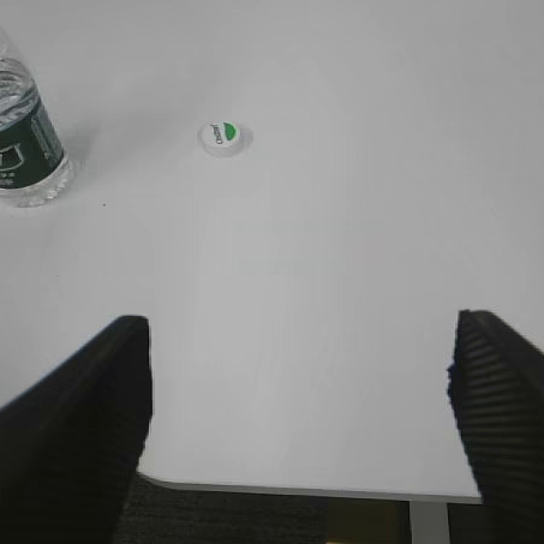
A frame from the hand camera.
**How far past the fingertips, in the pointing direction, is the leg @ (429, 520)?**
16.3 centimeters

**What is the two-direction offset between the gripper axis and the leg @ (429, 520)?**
right by 8.0 centimeters, down by 24.5 centimeters

